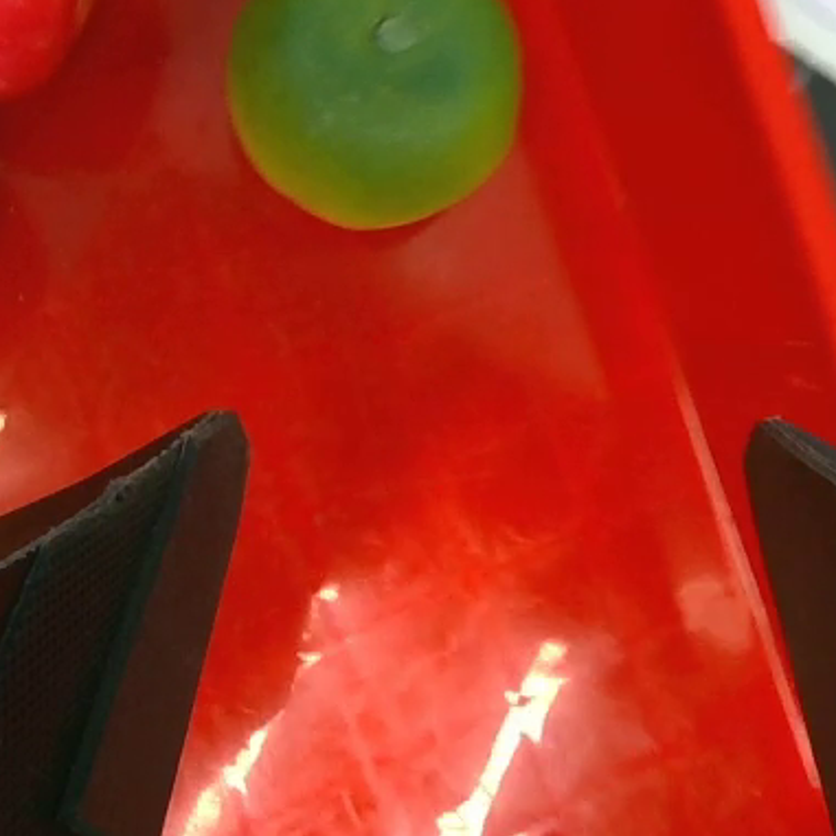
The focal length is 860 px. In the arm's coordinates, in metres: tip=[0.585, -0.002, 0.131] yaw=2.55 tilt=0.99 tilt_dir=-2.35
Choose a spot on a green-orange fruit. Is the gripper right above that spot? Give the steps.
Green-orange fruit: at (374, 84)
Going straight down, the gripper lands at: (396, 425)
Offset right in the image ≈ -0.016 m
Offset up in the image ≈ 0.080 m
Image right, in the arm's axes = (cos(yaw), sin(yaw)) = (cos(2.55), sin(2.55)) = (-0.830, 0.558)
Image up, in the arm's axes = (-sin(yaw), cos(yaw)) = (-0.558, -0.830)
Move = offset right * image right + offset up * image up = -0.016 * (-0.830, 0.558) + 0.080 * (-0.558, -0.830) = (-0.031, -0.075) m
Target = tip + move = (0.585, -0.002) + (-0.031, -0.075) = (0.554, -0.077) m
Distance to move = sqrt((-0.031)^2 + (-0.075)^2) = 0.081 m
Lined up (within 0.02 m)? 0.081 >= 0.02, so no
